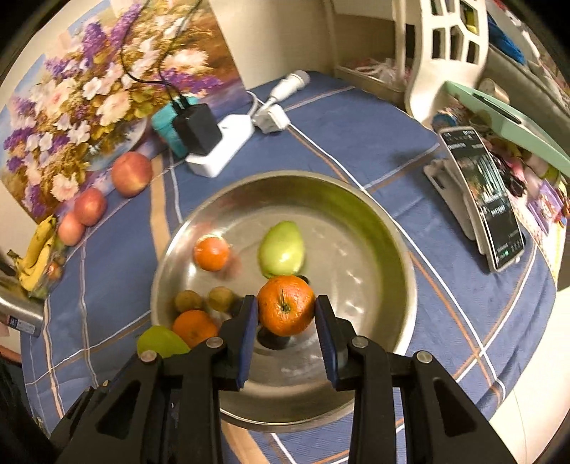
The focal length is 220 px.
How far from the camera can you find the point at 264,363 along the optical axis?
17.1 cm

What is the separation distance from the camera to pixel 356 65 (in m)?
0.372

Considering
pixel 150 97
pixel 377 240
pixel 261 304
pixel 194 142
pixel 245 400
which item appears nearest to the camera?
pixel 261 304

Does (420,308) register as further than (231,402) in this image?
Yes

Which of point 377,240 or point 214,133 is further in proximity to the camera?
point 214,133

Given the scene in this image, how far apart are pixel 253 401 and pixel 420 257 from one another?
7.87 inches

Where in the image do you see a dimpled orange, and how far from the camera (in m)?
[286, 309], 0.116 m

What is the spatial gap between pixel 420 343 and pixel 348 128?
29.4cm

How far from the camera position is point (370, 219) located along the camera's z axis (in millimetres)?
184

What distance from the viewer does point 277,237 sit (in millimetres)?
182

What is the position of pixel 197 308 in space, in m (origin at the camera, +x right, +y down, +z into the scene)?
(-0.082, 0.060, 0.191)

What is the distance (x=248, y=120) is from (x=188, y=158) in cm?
11.0

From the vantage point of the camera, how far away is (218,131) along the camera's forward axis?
264 millimetres

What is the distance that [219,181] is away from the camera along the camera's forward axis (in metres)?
0.281

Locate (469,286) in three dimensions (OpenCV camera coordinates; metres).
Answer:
(0.184, 0.041, 0.157)

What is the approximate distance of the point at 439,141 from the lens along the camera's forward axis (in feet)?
0.573

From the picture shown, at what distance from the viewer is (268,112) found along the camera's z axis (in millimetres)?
268

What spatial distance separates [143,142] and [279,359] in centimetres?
43.8
